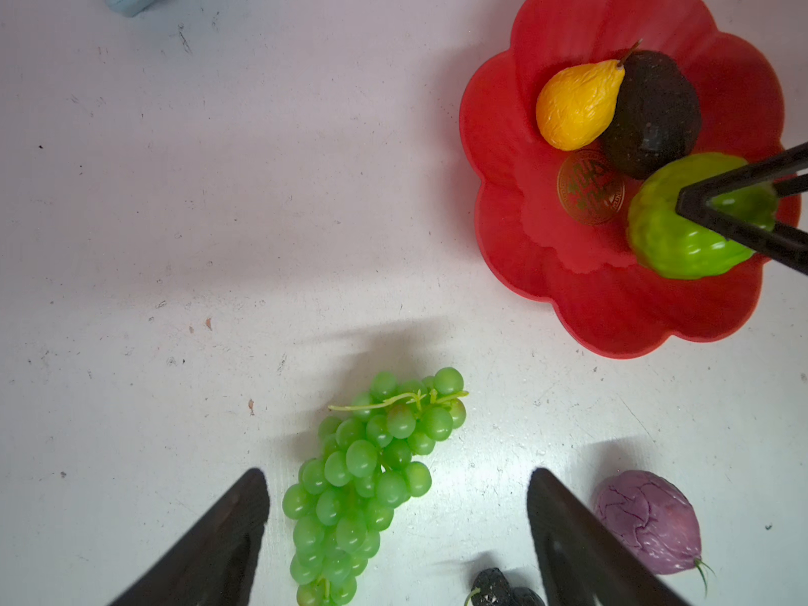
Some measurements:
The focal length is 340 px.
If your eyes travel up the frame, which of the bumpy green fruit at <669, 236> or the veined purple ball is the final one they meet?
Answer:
The bumpy green fruit
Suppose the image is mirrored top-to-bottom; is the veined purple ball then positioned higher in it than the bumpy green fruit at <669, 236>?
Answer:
Yes
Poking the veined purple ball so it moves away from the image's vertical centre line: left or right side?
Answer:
Left
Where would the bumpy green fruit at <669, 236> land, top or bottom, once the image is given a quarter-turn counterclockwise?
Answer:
Top
